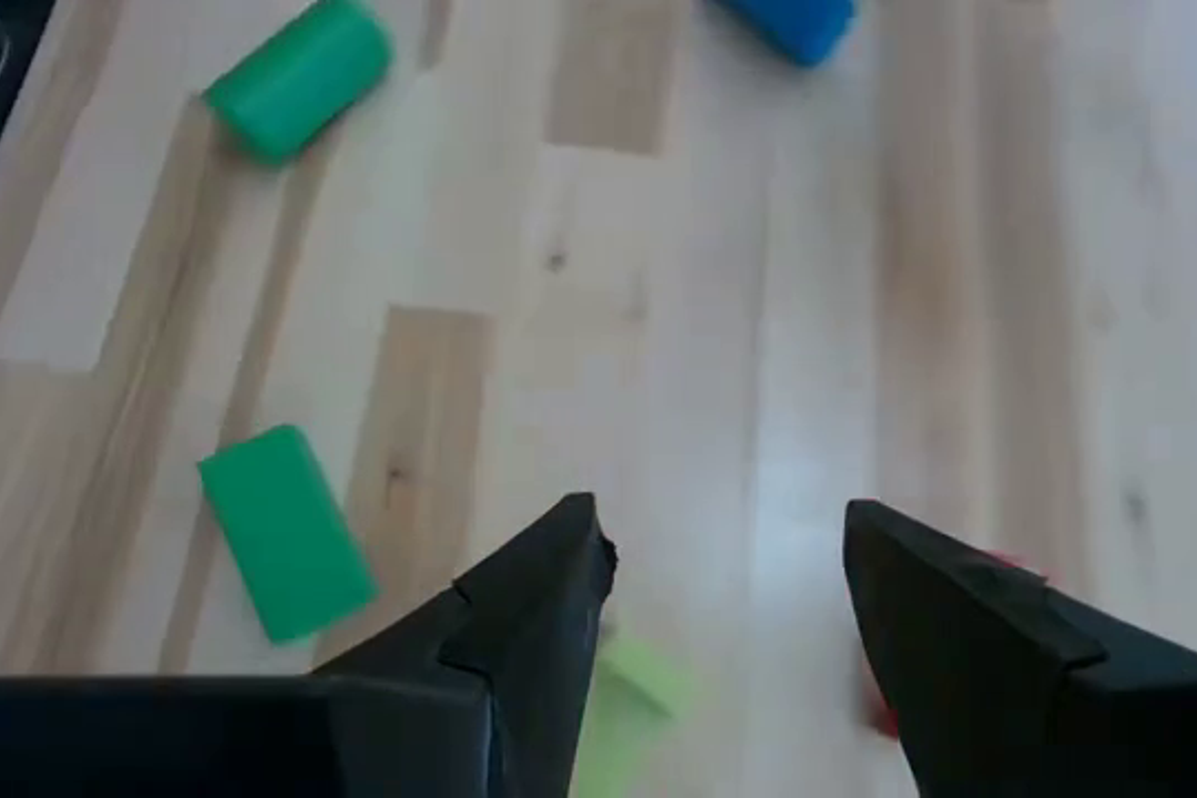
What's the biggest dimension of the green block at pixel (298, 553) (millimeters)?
59
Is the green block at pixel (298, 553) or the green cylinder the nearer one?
green block
